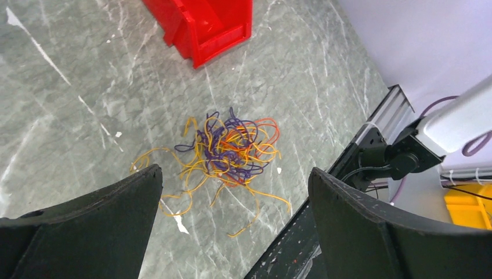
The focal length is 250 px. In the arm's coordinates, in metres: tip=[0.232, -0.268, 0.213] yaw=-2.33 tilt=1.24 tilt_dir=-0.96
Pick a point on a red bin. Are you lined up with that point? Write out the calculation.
Red bin: at (205, 25)
Spot straight below the gripper: (159, 193)
Gap right in the image: about 0.037 m
Gap up in the image: about 0.261 m
Image right, in the arm's axes = (cos(yaw), sin(yaw)) = (cos(-2.33), sin(-2.33)) = (-0.688, -0.725)
Image up, in the arm's axes = (-sin(yaw), cos(yaw)) = (0.725, -0.688)
Move = gap right * image right + gap up * image up = 0.037 * (-0.688, -0.725) + 0.261 * (0.725, -0.688) = (0.164, -0.206) m
Target = tip + move = (0.232, -0.268) + (0.164, -0.206) = (0.396, -0.474) m
Length of the move = sqrt(0.164^2 + (-0.206)^2) = 0.263 m
Lined up (within 0.02 m)? 0.263 >= 0.02, so no
